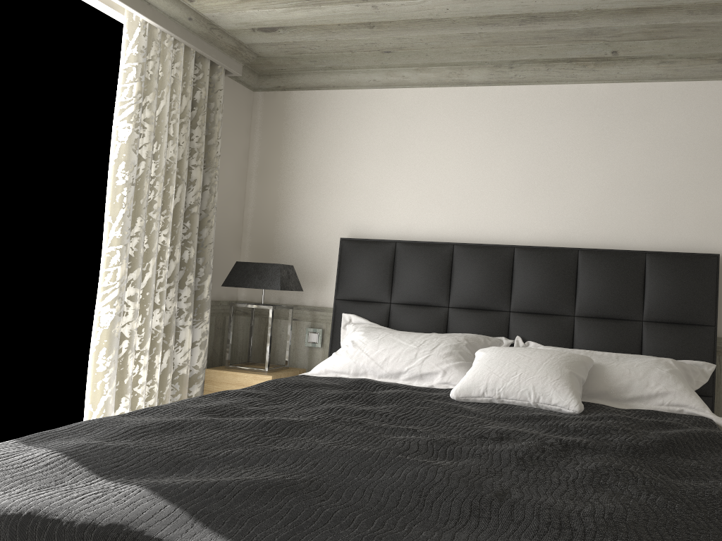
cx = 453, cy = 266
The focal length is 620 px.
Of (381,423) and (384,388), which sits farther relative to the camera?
(384,388)

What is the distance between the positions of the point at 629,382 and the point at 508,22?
202cm

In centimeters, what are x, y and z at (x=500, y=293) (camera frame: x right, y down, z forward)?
(29, 17, 387)

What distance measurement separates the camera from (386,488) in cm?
157

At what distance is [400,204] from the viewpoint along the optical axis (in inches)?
166

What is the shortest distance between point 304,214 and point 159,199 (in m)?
1.08

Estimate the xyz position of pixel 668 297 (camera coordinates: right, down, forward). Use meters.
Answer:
(1.25, 0.19, 3.60)

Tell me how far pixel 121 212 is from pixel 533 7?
2.40 meters

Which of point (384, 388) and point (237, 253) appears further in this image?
point (237, 253)

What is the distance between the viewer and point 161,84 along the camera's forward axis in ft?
11.5

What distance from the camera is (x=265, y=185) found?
4.49m

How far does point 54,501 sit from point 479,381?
74.8 inches

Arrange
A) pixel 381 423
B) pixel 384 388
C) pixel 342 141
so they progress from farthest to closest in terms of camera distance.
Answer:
pixel 342 141 → pixel 384 388 → pixel 381 423

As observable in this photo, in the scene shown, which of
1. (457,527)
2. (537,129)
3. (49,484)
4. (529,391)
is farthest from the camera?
(537,129)

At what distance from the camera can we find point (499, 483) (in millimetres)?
1654

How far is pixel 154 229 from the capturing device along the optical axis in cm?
348

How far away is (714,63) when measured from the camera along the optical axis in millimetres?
3655

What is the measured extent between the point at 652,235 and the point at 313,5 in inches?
93.1

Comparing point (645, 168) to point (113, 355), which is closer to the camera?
point (113, 355)

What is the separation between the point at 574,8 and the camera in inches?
124

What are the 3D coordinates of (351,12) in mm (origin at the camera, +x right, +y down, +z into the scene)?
(-554, -1383, 3356)

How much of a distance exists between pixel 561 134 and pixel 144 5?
8.15 feet

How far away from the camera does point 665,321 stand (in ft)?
11.9
